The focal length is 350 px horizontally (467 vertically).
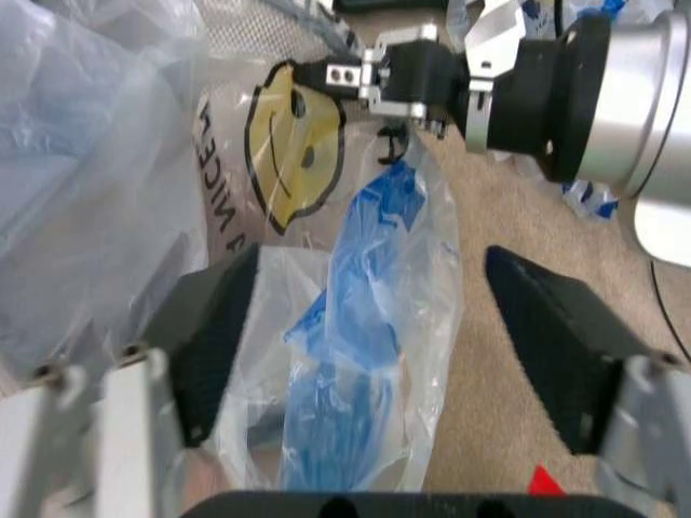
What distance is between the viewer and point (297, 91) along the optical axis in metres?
0.27

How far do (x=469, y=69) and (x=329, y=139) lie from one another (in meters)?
0.10

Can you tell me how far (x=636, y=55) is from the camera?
17.1 centimetres

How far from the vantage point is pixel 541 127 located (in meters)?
0.19

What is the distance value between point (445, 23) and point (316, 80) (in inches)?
40.46

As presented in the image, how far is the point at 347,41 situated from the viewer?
250mm

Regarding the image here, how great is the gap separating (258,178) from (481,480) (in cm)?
51.0

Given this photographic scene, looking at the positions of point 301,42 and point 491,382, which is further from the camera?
point 491,382

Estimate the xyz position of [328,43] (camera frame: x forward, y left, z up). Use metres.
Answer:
(0.256, 0.010, 0.119)

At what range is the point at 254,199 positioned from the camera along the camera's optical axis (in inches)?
10.46

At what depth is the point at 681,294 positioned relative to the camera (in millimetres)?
843

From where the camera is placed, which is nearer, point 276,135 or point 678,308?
point 276,135

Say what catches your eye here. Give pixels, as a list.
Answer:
- garbage bag (323, 356)

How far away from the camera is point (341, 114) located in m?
0.26

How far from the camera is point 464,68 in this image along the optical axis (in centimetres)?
20.3

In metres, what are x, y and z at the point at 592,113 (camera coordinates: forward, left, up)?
(0.176, -0.127, 0.056)

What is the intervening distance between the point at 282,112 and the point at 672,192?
0.24m

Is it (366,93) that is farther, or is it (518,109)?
(366,93)
